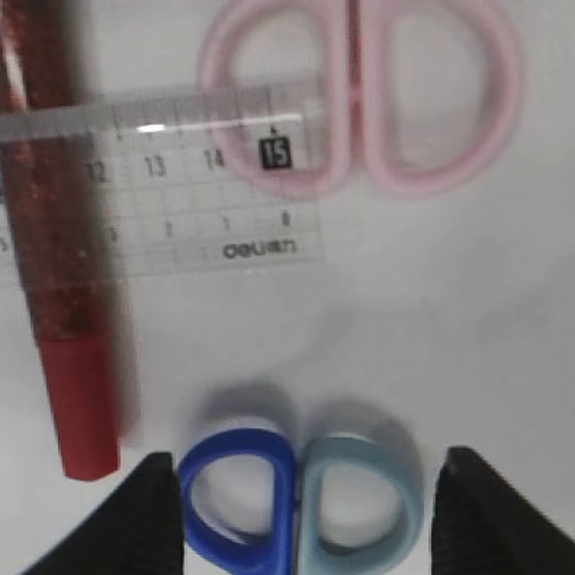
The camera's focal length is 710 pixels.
The fingertips would draw even with the red glue stick at (52, 247) after a forward move of 2cm.
In the photo, the red glue stick at (52, 247) is found to the left of the gripper.
The horizontal and vertical correction to target the blue scissors at (295, 514) is 0cm to the left and 3cm down.
Measured along the approach axis, the fingertips are short of the blue scissors at (295, 514) by 2cm.
